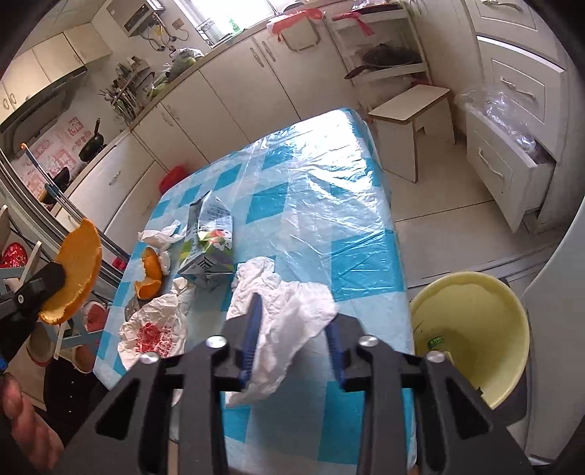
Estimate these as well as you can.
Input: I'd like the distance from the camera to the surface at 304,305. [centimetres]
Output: Close to 10.9 centimetres.
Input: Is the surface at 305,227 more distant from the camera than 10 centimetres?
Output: Yes
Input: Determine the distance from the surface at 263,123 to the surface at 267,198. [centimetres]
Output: They're about 116.2 centimetres apart.
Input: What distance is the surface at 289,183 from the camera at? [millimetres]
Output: Approximately 276 millimetres.
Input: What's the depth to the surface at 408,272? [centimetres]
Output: About 55.9 centimetres.
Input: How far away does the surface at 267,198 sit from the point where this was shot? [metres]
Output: Maybe 0.279 metres.
